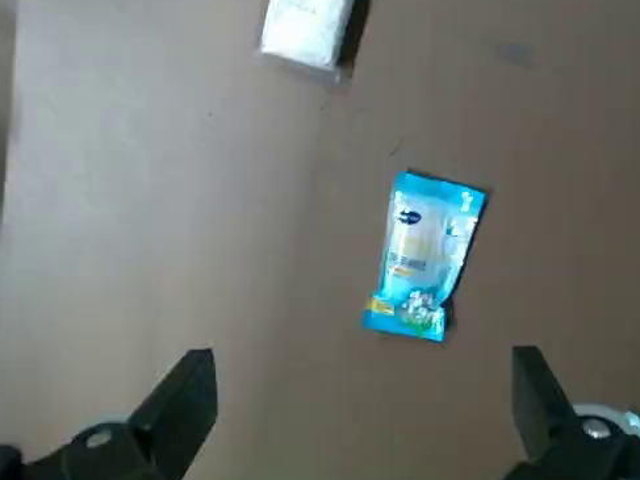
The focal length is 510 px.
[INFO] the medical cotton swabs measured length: 17.7 cm
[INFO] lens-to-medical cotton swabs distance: 53.5 cm
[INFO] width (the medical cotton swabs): 8.6 cm
